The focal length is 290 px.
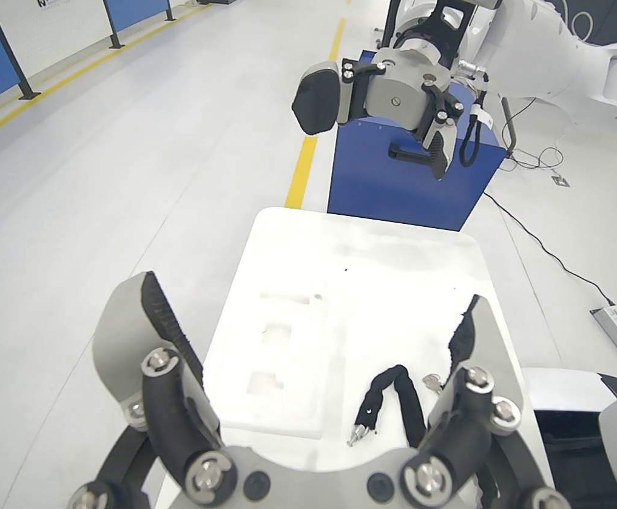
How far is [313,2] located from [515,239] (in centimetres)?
622.2

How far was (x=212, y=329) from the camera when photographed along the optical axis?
1.191 metres

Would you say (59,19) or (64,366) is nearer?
(64,366)

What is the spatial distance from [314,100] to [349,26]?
5.451m

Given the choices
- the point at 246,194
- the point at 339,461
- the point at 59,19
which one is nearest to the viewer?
the point at 339,461

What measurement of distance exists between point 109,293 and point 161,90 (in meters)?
2.204

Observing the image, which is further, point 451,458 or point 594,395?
point 594,395

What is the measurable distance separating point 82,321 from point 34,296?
0.944 feet

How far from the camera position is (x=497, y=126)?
2715 millimetres

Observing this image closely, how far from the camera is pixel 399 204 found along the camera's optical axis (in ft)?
2.682

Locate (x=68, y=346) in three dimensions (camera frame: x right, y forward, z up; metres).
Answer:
(-0.937, 1.096, -0.355)

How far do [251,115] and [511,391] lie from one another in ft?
8.930

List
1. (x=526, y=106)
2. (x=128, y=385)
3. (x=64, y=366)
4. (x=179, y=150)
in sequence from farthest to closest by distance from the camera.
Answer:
1. (x=526, y=106)
2. (x=179, y=150)
3. (x=64, y=366)
4. (x=128, y=385)

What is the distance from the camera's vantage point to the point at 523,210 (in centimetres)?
190.2

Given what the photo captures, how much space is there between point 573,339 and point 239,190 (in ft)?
6.399

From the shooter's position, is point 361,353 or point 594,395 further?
point 594,395

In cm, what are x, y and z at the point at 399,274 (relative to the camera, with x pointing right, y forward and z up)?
(21.2, 66.7, -4.6)

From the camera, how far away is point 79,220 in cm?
155.9

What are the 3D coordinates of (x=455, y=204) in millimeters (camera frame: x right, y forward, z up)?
(401, 782, 138)

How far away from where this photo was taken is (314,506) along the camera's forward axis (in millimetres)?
50

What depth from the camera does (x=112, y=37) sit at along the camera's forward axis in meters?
3.405

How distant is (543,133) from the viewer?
106.65 inches

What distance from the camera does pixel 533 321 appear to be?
131.8 cm
